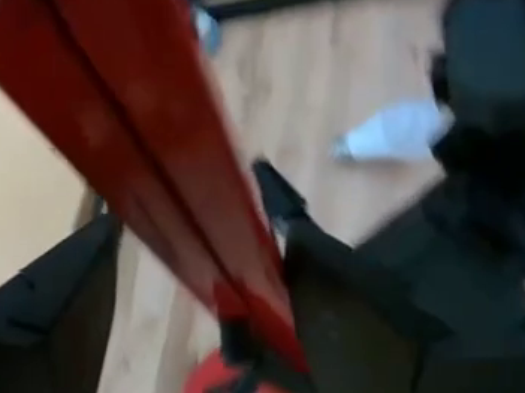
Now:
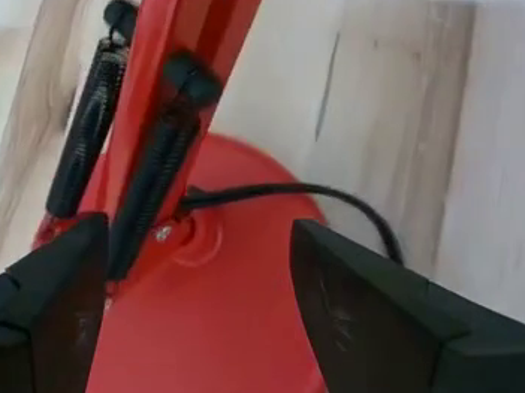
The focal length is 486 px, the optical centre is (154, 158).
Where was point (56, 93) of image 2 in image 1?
[185, 363]
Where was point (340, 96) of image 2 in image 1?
hidden
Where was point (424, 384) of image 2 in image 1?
on the gripper
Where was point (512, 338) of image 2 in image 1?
on the gripper
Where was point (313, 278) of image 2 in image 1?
on the gripper
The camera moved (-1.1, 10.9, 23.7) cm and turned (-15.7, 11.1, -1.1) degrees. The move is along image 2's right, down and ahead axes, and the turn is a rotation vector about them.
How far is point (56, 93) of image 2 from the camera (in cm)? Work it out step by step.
Match in image 1: (185, 363)
Lens distortion: small
Corrected for the turn = (185, 363) rotated by (15.7, -11.1, 1.1) degrees = (89, 219)
Disparity in y = 219 - 93 = 126 px
Pixels from centre = 219 - 158 = 61 px
Depth = (focal length * move down - pixels from centre * move ahead) / disparity = (486 * 10.9 - 61 * 23.7) / 126 = (5297.4 - 1445.7) / 126 = 3851.7 / 126 = 30.6 cm
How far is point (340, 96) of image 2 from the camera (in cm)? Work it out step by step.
Match in image 1: hidden, so can't triangulate
Estimated depth ~ 23.4 cm
